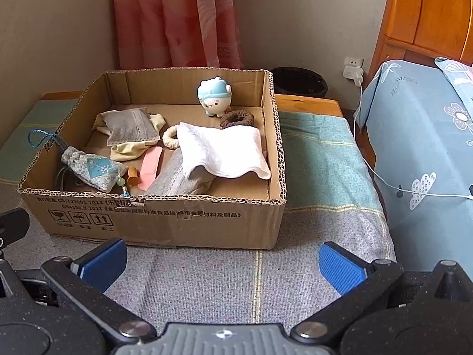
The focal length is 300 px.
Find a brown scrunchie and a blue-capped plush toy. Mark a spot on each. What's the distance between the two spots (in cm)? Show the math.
Brown scrunchie: at (239, 117), depth: about 40.9 cm
Blue-capped plush toy: at (214, 91), depth: about 39.3 cm
Offset in the image plane: about 4.6 cm
Depth offset = 40.9 - 39.3 = 1.6 cm
Straight-line distance = sqrt(offset in the image plane^2 + depth offset^2) = sqrt(4.6^2 + 1.6^2) = 4.9 cm
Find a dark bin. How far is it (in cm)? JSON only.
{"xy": [290, 81], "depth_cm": 121.4}
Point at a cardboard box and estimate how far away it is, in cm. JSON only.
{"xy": [239, 213], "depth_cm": 24.4}
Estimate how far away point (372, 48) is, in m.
1.118
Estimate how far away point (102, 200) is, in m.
0.240
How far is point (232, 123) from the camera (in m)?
0.388
